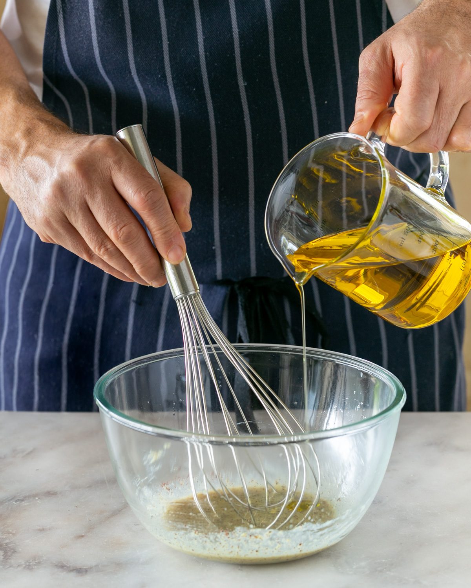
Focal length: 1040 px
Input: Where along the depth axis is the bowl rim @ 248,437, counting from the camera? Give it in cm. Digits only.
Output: 62.9
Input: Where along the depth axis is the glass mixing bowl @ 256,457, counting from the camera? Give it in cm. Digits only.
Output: 66.5
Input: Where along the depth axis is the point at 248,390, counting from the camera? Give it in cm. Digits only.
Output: 82.2
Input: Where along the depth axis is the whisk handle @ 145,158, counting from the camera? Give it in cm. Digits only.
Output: 75.9
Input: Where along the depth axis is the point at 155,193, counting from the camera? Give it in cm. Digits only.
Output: 74.2
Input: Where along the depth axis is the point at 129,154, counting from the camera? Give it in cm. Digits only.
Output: 75.7
